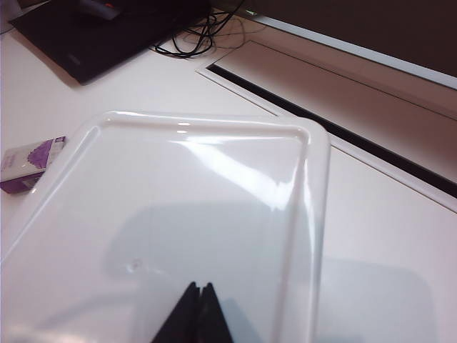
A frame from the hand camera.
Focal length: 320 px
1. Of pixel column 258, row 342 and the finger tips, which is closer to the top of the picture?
the finger tips
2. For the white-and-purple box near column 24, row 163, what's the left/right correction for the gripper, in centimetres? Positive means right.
-23.3
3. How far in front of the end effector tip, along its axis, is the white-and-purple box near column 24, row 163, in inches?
10.0
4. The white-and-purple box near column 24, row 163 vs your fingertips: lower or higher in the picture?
higher
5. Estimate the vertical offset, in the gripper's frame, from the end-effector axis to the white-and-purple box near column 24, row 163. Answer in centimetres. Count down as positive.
10.6
